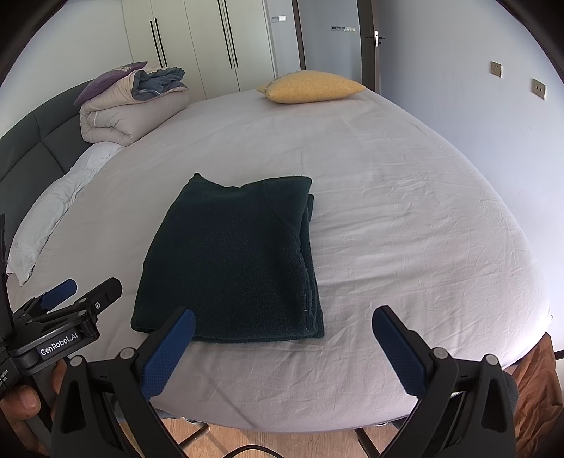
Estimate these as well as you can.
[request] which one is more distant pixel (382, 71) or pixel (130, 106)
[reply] pixel (382, 71)
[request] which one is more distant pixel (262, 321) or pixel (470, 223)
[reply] pixel (470, 223)
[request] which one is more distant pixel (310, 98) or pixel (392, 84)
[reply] pixel (392, 84)
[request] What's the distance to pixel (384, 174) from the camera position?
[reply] 382 millimeters
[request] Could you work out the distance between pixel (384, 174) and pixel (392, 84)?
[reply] 2186 millimeters
